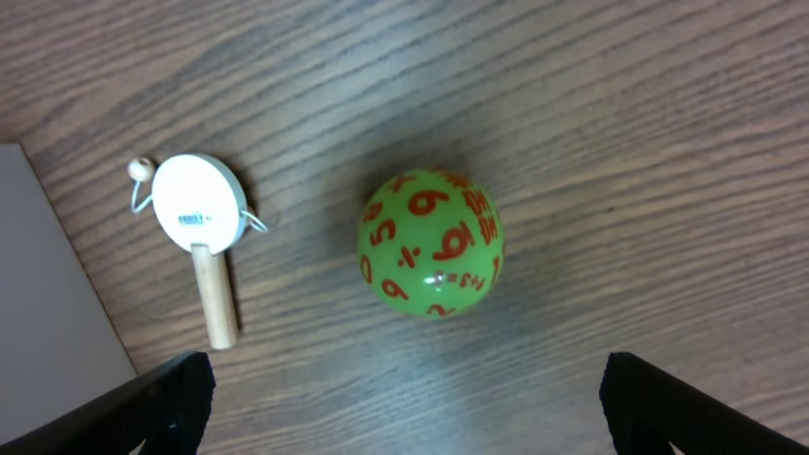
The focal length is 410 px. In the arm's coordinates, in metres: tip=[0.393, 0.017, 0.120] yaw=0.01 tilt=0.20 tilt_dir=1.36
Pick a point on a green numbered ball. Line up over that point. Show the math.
Green numbered ball: pixel (431, 228)
Going straight down, the gripper lands at: (394, 277)
Offset right in the picture ≈ 0.013 m
Offset up in the picture ≈ 0.020 m
Picture right, in the arm's axes = (cos(yaw), sin(yaw)) = (cos(0.01), sin(0.01)) = (1.000, 0.010)
Picture up, in the arm's axes = (-sin(yaw), cos(yaw)) = (-0.010, 1.000)
Move = offset right × picture right + offset up × picture up = 0.013 × (1.000, 0.010) + 0.020 × (-0.010, 1.000) = (0.013, 0.020) m
New position = tip + move = (0.393, 0.017) + (0.013, 0.020) = (0.406, 0.037) m
Length of the move = √(0.013² + 0.020²) = 0.024 m
Lined up already (within 0.02 m)? 0.024 ≥ 0.02, so no
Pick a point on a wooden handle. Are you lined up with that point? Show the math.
Wooden handle: pixel (209, 264)
Going straight down, the gripper lands at: (394, 277)
Offset right in the picture ≈ -0.093 m
Offset up in the picture ≈ -0.012 m (measured in the arm's xy plane; from this camera angle, the point appears above the landing spot)
Picture right, in the arm's axes = (cos(yaw), sin(yaw)) = (cos(0.01), sin(0.01)) = (1.000, 0.010)
Picture up, in the arm's axes = (-sin(yaw), cos(yaw)) = (-0.010, 1.000)
Move = offset right × picture right + offset up × picture up = -0.093 × (1.000, 0.010) + (-0.012) × (-0.010, 1.000) = (-0.093, -0.013) m
New position = tip + move = (0.393, 0.017) + (-0.093, -0.013) = (0.300, 0.004) m
Length of the move = √((-0.093)² + (-0.013)²) = 0.094 m
Lined up (within 0.02 m)? 0.094 ≥ 0.02, so no
